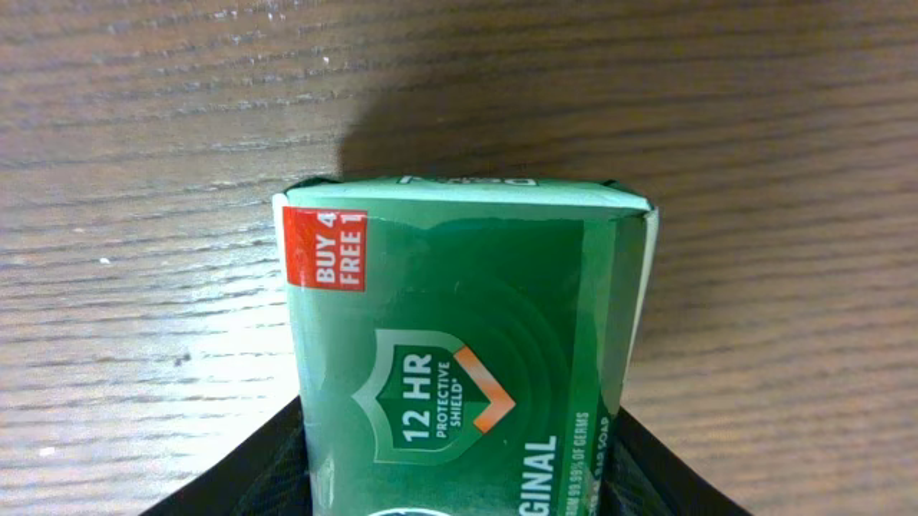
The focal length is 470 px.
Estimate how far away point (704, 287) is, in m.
0.097
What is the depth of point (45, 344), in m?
0.103
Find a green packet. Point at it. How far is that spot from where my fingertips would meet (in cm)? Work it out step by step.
Where the fingertips would meet: at (453, 426), depth ≈ 9.5 cm
Green packet: at (466, 280), depth ≈ 6.2 cm
Forward = object depth − fingertip depth = 6.2 − 9.5 = -3.3 cm
Right of the fingertips ≈ 0.2 cm
Down from the fingertips ≈ -3.2 cm
Total distance = √(forward² + right² + down²) = √((-3.3)² + 0.2² + (-3.2)²) = 4.6 cm
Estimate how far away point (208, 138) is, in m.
0.089
